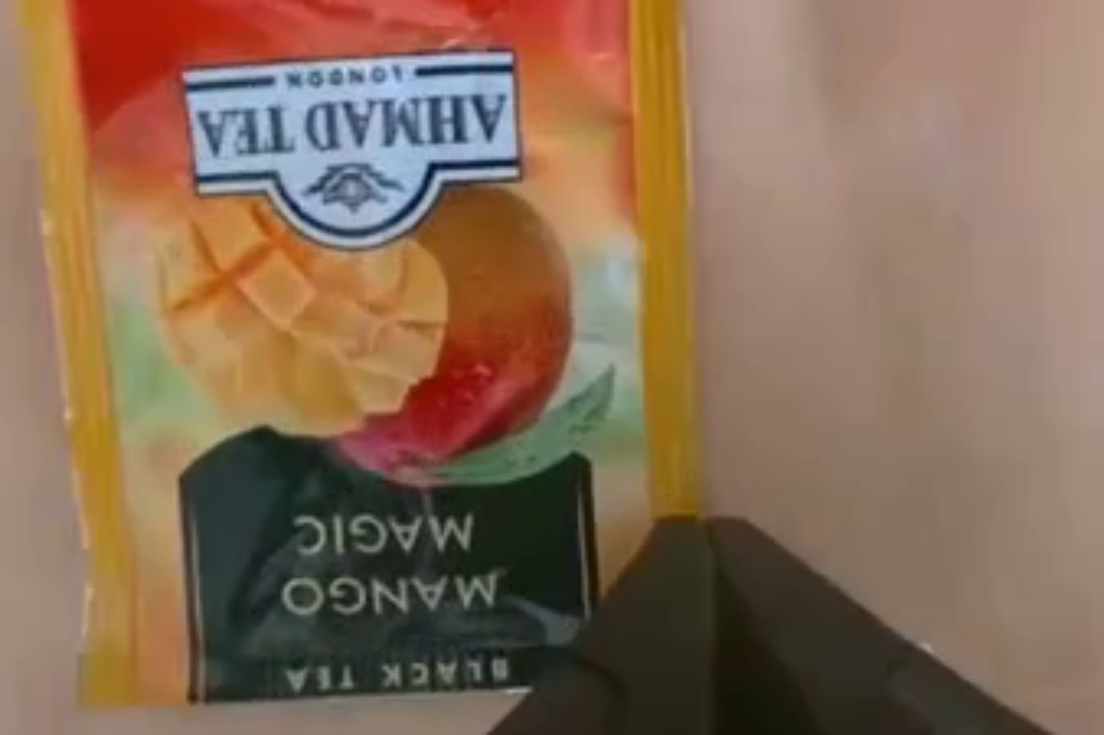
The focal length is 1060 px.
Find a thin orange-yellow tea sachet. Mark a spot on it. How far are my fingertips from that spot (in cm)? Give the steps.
Where the fingertips would meet: pixel (710, 566), depth ≈ 10.9 cm
Thin orange-yellow tea sachet: pixel (367, 181), depth ≈ 9.9 cm
Forward = object depth - fingertip depth = 9.9 - 10.9 = -1.0 cm
Right of the fingertips ≈ -3.3 cm
Down from the fingertips ≈ -3.8 cm
Straight-line distance = √(forward² + right² + down²) = √((-1.0)² + (-3.3)² + (-3.8)²) = 5.1 cm
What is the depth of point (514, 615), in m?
0.103
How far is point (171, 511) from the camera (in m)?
0.102
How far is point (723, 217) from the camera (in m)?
0.103
